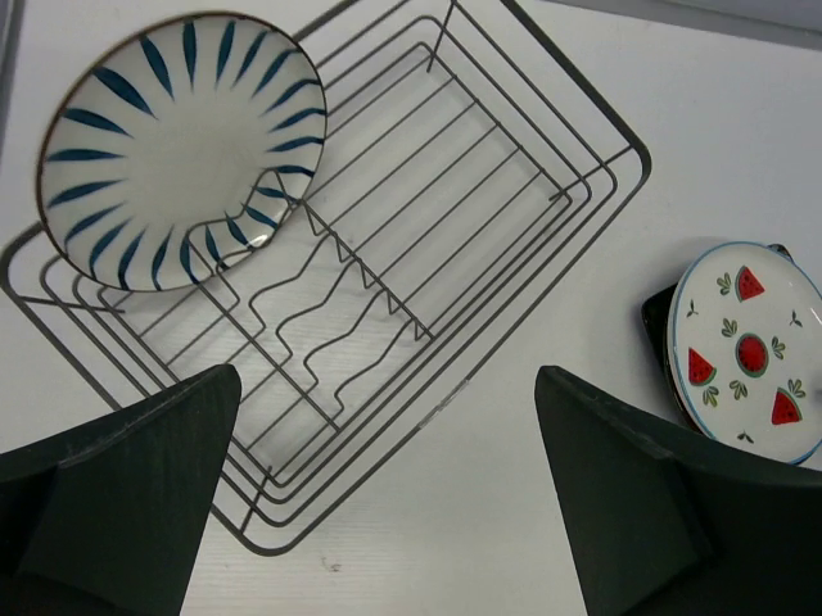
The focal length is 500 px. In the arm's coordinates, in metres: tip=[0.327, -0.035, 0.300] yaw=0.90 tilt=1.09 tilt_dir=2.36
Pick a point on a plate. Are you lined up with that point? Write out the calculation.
Plate: at (161, 141)
Spot straight below the gripper: (327, 399)
Gap right in the image ~ -0.114 m
Gap up in the image ~ 0.150 m
Image right, in the arm's axes = (cos(yaw), sin(yaw)) = (cos(0.90), sin(0.90)) = (0.622, 0.783)
Image up, in the arm's axes = (-sin(yaw), cos(yaw)) = (-0.783, 0.622)
Move = gap right * image right + gap up * image up = -0.114 * (0.622, 0.783) + 0.150 * (-0.783, 0.622) = (-0.188, 0.004) m
Target = tip + move = (0.327, -0.035) + (-0.188, 0.004) = (0.139, -0.031) m
Length of the move = sqrt((-0.188)**2 + 0.004**2) = 0.188 m
Lined up (within 0.02 m)? 0.188 >= 0.02, so no
